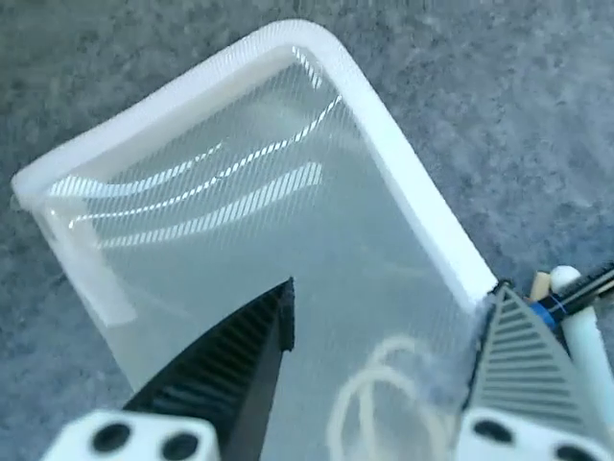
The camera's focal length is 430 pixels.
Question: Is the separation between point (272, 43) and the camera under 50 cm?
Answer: yes

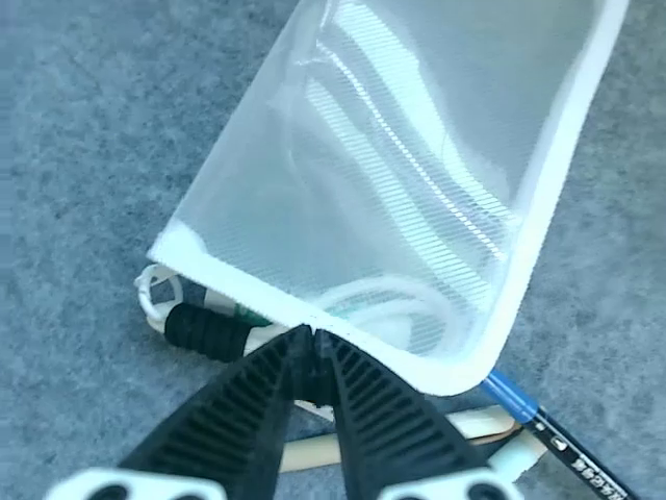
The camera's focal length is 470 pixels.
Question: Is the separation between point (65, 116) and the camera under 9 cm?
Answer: no

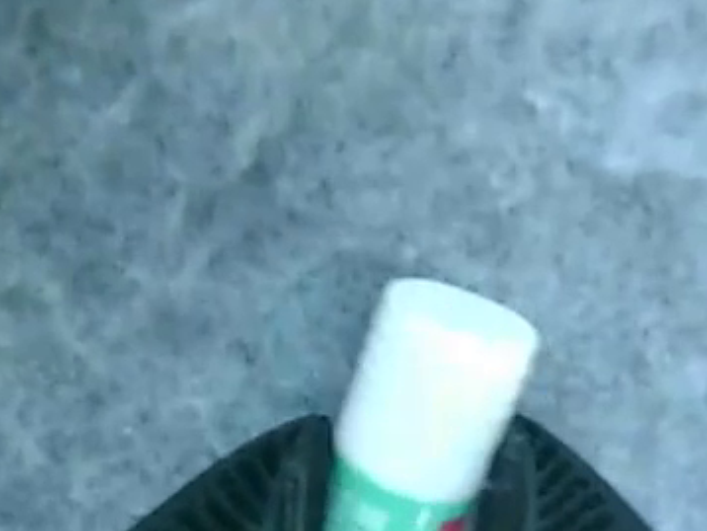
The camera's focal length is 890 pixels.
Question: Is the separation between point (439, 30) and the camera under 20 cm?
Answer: yes

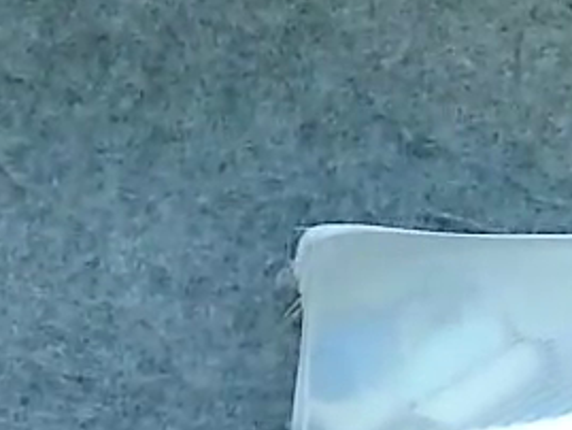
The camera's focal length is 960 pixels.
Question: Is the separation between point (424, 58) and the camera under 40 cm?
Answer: yes

